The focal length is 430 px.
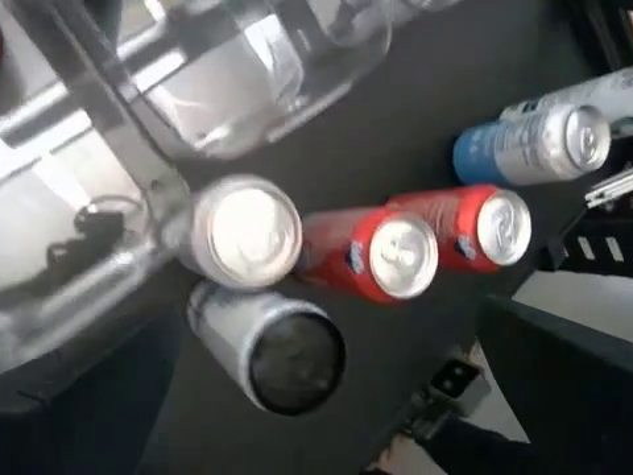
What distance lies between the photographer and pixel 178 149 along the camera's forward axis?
0.326 meters

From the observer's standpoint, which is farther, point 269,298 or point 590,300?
point 590,300

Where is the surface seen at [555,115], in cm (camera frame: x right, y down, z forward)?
(19.7, -10.1, 36.5)

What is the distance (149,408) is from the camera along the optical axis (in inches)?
3.44

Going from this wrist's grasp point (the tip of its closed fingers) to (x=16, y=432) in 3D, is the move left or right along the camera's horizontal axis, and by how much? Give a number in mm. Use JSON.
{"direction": "left", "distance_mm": 39}

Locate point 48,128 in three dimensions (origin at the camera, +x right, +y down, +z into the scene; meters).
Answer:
(-0.187, -0.076, 0.285)

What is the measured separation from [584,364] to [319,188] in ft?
1.047

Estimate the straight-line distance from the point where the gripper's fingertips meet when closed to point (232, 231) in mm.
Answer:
122

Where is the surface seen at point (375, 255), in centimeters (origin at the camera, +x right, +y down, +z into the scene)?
(3.6, 1.1, 26.9)

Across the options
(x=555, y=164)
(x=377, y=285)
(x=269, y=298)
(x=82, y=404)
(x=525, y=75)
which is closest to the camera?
(x=82, y=404)

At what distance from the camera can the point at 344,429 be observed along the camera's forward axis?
0.402 meters

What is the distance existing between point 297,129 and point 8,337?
27.0cm

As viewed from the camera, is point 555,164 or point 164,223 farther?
point 555,164

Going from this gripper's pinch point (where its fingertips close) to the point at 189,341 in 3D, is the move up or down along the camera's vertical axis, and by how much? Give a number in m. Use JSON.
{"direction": "down", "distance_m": 0.062}

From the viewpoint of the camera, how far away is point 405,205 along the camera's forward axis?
1.231 ft

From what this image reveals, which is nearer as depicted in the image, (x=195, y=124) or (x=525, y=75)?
(x=195, y=124)

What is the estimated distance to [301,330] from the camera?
212 millimetres

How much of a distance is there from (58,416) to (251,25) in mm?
356

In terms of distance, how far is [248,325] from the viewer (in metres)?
0.214

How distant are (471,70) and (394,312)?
0.877 ft

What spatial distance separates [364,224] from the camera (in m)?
0.277

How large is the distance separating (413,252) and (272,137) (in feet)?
0.524

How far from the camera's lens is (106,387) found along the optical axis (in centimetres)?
6.9

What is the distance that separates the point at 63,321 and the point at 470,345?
0.396 metres

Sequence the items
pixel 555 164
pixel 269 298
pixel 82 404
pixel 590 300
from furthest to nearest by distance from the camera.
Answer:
1. pixel 590 300
2. pixel 555 164
3. pixel 269 298
4. pixel 82 404

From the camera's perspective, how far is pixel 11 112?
10.80 inches

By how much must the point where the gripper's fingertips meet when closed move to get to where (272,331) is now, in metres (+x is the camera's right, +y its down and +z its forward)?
(-0.024, 0.025, 0.094)
